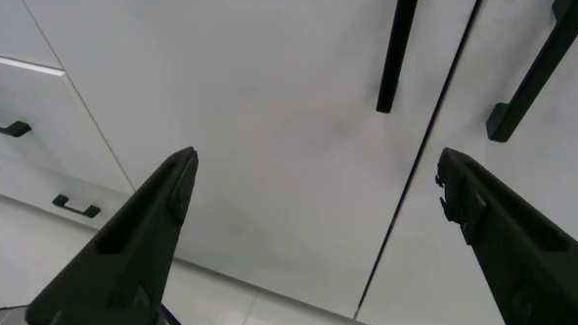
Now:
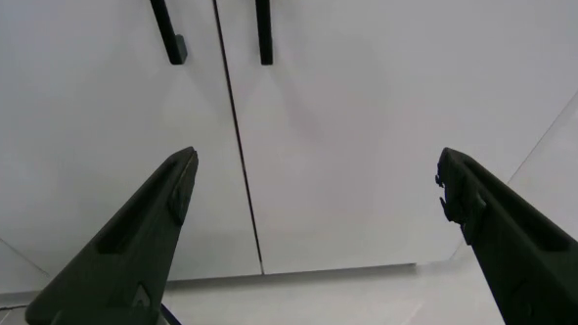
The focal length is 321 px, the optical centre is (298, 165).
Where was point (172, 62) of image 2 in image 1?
[377, 112]
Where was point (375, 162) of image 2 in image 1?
hidden
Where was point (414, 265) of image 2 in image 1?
out of view
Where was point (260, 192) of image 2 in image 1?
[393, 252]
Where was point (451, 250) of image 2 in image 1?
out of view
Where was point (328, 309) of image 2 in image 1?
out of view
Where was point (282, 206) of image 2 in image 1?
[409, 272]
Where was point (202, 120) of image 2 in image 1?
[369, 169]
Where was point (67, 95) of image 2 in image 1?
[246, 109]
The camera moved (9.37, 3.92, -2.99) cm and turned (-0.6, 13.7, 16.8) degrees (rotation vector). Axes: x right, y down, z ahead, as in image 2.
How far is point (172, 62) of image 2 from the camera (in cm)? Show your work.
Match in image 1: (377, 112)
Lens distortion: small
With the camera's turn undone = (377, 112) rotated by (0.6, -13.7, -16.8) degrees = (281, 101)
Parallax in x = 281 - 172 = 109 px
Pixels from centre = 281 - 298 = -17 px
Depth = (focal length * move right - pixels from centre * move ahead) / parallax = (321 * 9.37 - (-17) * (-2.99)) / 109 = (3007.77 - 50.83) / 109 = 2956.94 / 109 = 27.1 cm
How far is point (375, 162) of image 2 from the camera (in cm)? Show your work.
Match in image 1: hidden, so can't triangulate
Depth by eye ~ 39.3 cm
